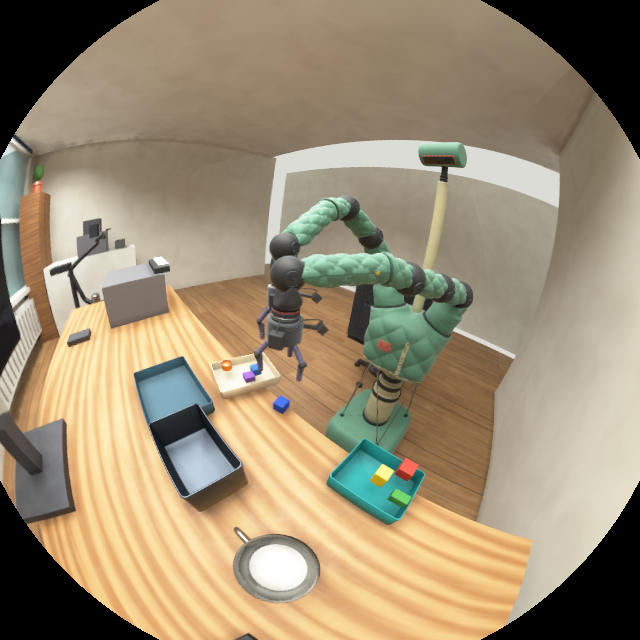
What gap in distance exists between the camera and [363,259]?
1.497 ft

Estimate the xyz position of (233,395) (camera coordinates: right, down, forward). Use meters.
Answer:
(-0.258, 0.225, 0.581)

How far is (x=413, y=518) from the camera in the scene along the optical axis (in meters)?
0.30

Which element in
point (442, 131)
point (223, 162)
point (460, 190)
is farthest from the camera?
point (223, 162)

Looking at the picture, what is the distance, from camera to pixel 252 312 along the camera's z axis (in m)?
2.87

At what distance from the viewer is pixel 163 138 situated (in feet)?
6.16

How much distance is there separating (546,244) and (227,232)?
18.804ft

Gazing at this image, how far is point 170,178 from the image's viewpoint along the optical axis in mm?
2389

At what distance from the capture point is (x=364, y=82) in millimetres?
1010

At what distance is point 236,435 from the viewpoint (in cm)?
46.8

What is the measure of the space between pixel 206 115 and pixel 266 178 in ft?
7.42

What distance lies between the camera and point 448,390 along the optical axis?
5.965 feet

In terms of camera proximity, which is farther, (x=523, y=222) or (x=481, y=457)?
(x=523, y=222)

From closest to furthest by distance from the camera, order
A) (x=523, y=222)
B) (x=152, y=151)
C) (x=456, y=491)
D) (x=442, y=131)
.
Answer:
(x=456, y=491), (x=442, y=131), (x=152, y=151), (x=523, y=222)

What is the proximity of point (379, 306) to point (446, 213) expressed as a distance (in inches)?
131.01

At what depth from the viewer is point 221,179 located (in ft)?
10.13

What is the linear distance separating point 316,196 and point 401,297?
4.75 m

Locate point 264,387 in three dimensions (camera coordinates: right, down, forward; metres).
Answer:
(-0.175, 0.213, 0.642)

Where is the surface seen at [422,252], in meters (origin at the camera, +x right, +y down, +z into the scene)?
(1.869, -1.231, 3.499)

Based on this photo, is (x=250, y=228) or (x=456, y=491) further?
(x=250, y=228)

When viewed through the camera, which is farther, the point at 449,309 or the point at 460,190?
the point at 460,190

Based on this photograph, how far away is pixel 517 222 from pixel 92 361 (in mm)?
4784

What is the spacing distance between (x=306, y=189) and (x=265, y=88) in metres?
3.77
